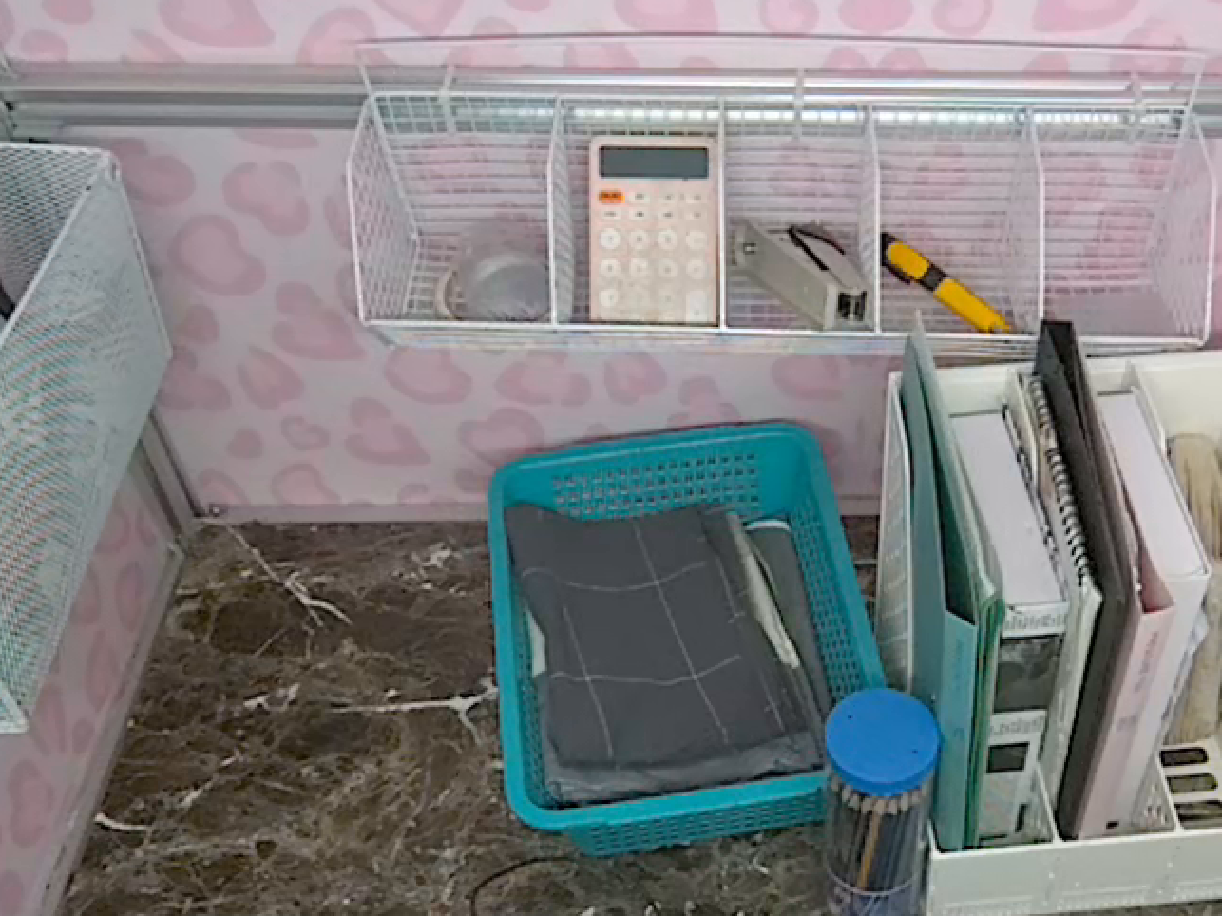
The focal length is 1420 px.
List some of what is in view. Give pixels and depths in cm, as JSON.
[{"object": "beige grey folded pillowcase", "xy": [772, 553], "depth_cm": 115.6}, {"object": "pink white book", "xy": [1158, 531], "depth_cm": 87.3}, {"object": "white calculator", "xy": [654, 206], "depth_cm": 96.4}, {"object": "teal plastic basket", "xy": [572, 474], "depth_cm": 114.0}, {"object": "white desktop file organizer", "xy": [1154, 612], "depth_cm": 76.2}, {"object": "black folder", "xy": [1101, 510], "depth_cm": 80.3}]
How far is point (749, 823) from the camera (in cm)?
100.6
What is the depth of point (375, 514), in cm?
124.8
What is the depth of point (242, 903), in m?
1.00
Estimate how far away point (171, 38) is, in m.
0.96
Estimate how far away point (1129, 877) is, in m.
0.96
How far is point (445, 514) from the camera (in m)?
1.25
